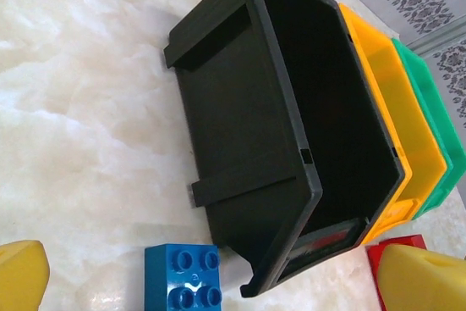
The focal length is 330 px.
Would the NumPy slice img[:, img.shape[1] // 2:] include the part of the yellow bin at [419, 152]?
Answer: yes
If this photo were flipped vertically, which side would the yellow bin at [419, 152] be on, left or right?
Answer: right
